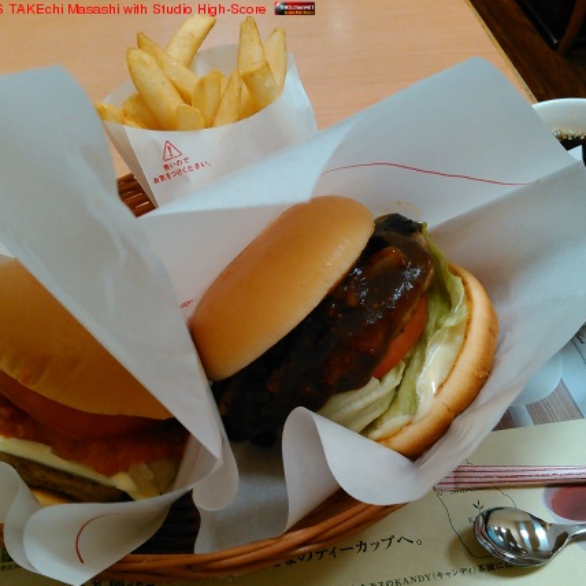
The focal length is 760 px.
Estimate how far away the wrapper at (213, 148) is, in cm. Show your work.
Edge pixels: (117, 151), (297, 68)
Physical span ≈ 9.5 cm
Apparent span = √((297 - 117)² + (151 - 68)²) = 198 px
Depth = focal length · physical span / apparent span = 760 · 9.5 / 198 = 36.5 cm
